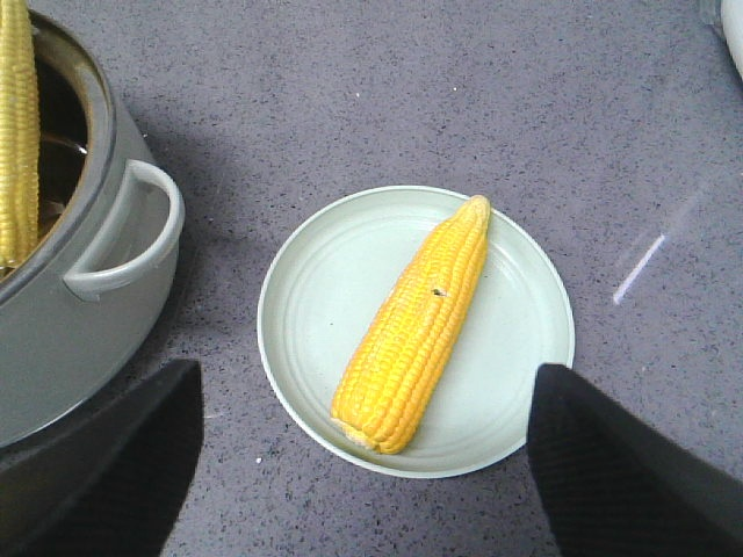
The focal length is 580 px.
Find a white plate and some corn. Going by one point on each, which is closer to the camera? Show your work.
White plate: pixel (333, 272), depth: about 39.1 cm
Corn: pixel (396, 366), depth: about 31.6 cm
Depths: 31.6 < 39.1
Closer to the camera: corn
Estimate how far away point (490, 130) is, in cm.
47.6
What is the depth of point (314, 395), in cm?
34.4
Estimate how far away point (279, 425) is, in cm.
34.9
